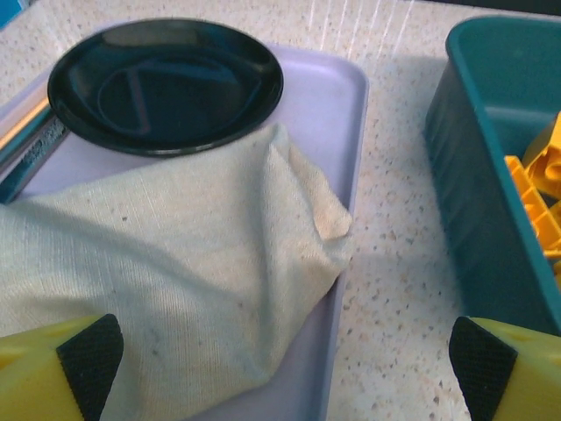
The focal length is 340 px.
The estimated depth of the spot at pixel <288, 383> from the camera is 13.8cm.
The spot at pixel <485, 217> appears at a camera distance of 14.9cm.
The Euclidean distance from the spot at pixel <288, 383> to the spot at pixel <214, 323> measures 4.2cm.
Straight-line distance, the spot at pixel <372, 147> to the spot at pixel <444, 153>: 4.7cm.
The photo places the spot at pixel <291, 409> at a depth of 13.3cm.
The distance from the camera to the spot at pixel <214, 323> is 12.6cm.
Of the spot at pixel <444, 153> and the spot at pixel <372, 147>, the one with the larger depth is the spot at pixel <372, 147>.
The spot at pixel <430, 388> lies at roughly 14.5cm from the camera.
